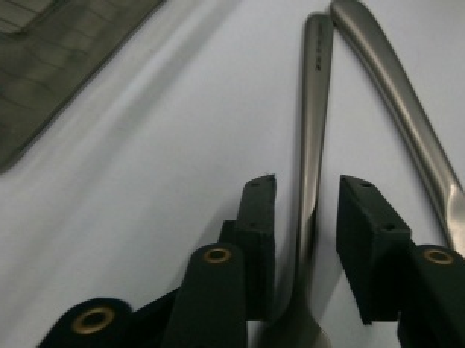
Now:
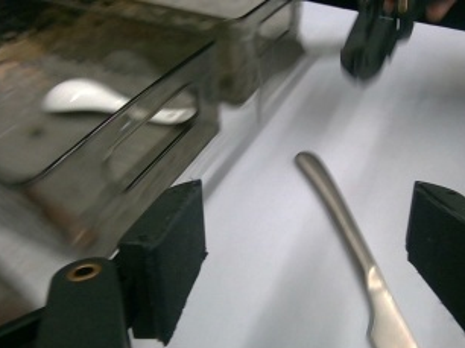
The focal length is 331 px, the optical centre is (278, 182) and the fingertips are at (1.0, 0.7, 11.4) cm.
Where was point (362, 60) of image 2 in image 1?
out of view
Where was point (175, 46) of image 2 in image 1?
out of view
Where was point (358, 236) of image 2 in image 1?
[433, 141]
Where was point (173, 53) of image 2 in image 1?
out of view
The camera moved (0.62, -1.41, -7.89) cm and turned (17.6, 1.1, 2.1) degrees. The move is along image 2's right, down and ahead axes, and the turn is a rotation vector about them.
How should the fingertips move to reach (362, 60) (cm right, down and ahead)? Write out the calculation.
Match in image 1: out of view, so can't triangulate
Depth ≈ 19.6 cm
Right of the camera = (x - centre x) · depth / focal length = (362 - 278) · 19.6 / 331 = 5.0 cm
Down from the camera = (y - centre y) · depth / focal length = (60 - 182) · 19.6 / 331 = -7.2 cm
From the fingertips = (right, down, depth) - fingertips = (5.0, -7.2, 19.6) - (1.0, 0.7, 11.4) = (4.0, -7.9, 8.2) cm
If I closed now, would that point be between the fingertips? no
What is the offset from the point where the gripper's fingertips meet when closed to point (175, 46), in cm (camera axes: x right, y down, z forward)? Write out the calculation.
Match in image 1: out of view, so can't triangulate
Depth ≈ 27.1 cm
Right of the camera ≈ -8.5 cm
Down from the camera ≈ -11.3 cm
From the fingertips = (right, down, depth) - fingertips = (-8.5, -11.3, 27.1) - (1.0, 0.7, 11.4) = (-9.5, -12.0, 15.7) cm
If I closed now, would that point be between the fingertips? no
